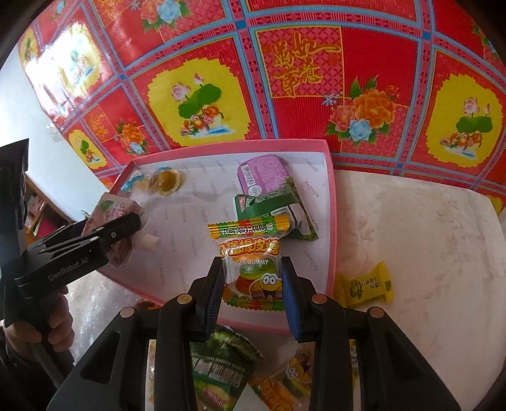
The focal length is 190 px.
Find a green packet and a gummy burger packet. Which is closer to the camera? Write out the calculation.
Green packet: at (280, 201), depth ~ 14.2 cm
Gummy burger packet: at (250, 253), depth ~ 11.4 cm
Depths: 11.4 < 14.2
Closer: gummy burger packet
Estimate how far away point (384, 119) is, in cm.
13.3
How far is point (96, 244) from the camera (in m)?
0.100
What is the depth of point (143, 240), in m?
0.160
